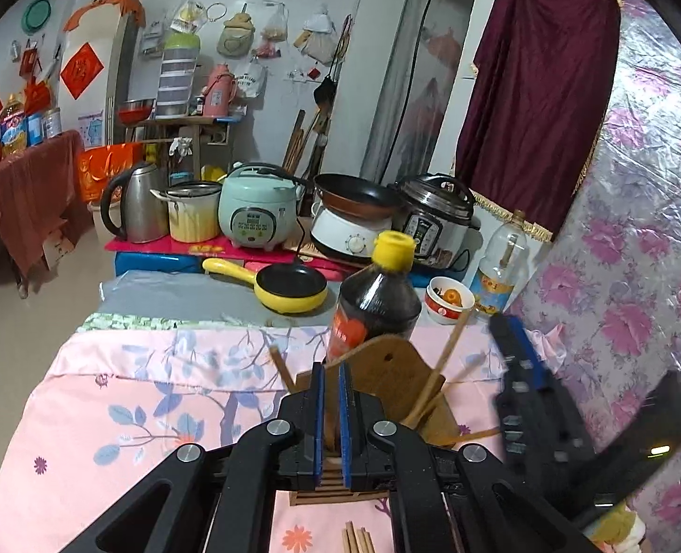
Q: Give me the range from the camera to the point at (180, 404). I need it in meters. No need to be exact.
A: I'd say 0.31m.
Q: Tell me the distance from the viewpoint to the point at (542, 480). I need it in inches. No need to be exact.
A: That's 3in.
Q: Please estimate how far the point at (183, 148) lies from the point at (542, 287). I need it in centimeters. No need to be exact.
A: Close to 187cm.
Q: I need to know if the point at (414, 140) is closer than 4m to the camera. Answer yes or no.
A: yes
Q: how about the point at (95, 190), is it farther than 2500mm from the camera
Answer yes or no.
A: no
